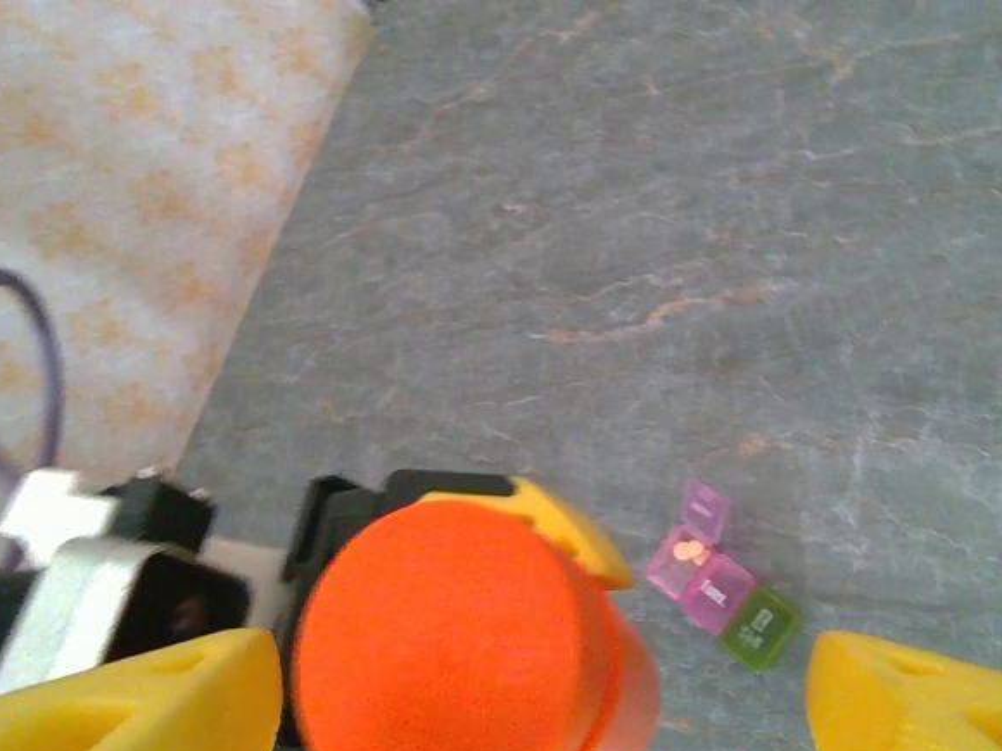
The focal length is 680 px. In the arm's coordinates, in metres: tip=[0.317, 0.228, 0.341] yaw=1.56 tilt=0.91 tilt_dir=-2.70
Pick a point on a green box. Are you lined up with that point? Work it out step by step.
Green box: pixel (755, 637)
Spot straight below the gripper: (572, 661)
Gap right in the picture ≈ -0.040 m (measured parallel to the ground, though from here the point appears right of the landing spot)
Gap up in the picture ≈ 0.004 m
Picture right, in the arm's axes = (cos(yaw), sin(yaw)) = (cos(1.56), sin(1.56)) = (0.011, 1.000)
Picture up, in the arm's axes = (-sin(yaw), cos(yaw)) = (-1.000, 0.011)
Move = gap right × picture right + gap up × picture up = -0.040 × (0.011, 1.000) + 0.004 × (-1.000, 0.011) = (-0.004, -0.040) m
Target = tip + move = (0.317, 0.228) + (-0.004, -0.040) = (0.313, 0.188) m
Length of the move = √((-0.004)² + (-0.040)²) = 0.040 m
Lined up (within 0.02 m)? 0.040 ≥ 0.02, so no
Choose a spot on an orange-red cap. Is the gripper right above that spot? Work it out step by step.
Orange-red cap: pixel (453, 663)
Spot straight below the gripper: (572, 661)
Gap right in the picture ≈ -0.018 m
Gap up in the picture ≈ -0.001 m
Picture right, in the arm's axes = (cos(yaw), sin(yaw)) = (cos(1.56), sin(1.56)) = (0.011, 1.000)
Picture up, in the arm's axes = (-sin(yaw), cos(yaw)) = (-1.000, 0.011)
Move = gap right × picture right + gap up × picture up = -0.018 × (0.011, 1.000) + (-0.001) × (-1.000, 0.011) = (0.001, -0.018) m
Target = tip + move = (0.317, 0.228) + (0.001, -0.018) = (0.318, 0.210) m
Length of the move = √(0.001² + (-0.018)²) = 0.018 m
Lined up (within 0.02 m)? 0.018 < 0.02, so yes
